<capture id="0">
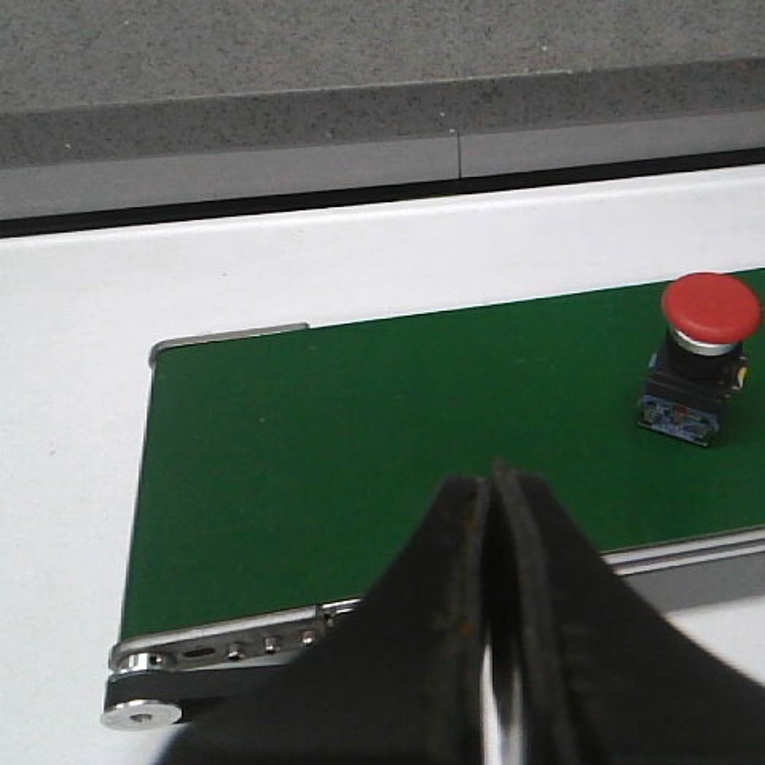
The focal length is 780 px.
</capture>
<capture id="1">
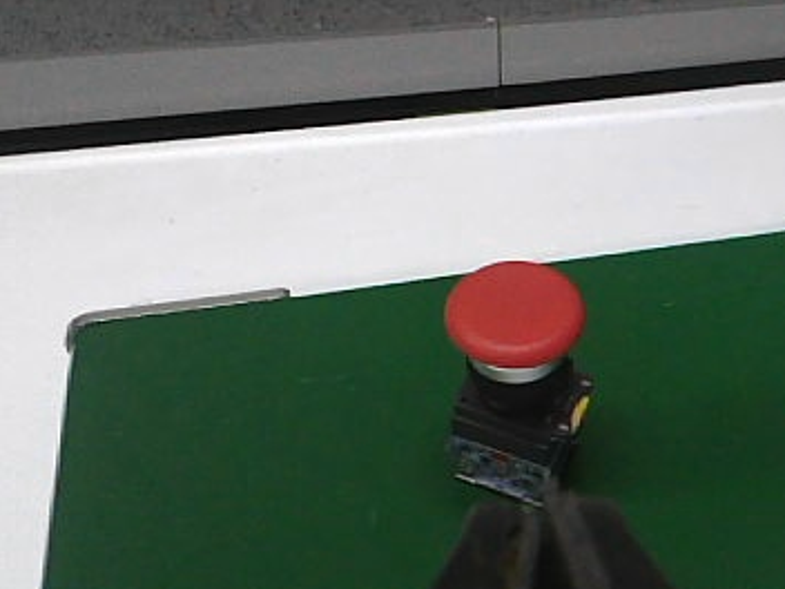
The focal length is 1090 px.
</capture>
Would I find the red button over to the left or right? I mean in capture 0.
Right.
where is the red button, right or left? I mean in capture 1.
Right.
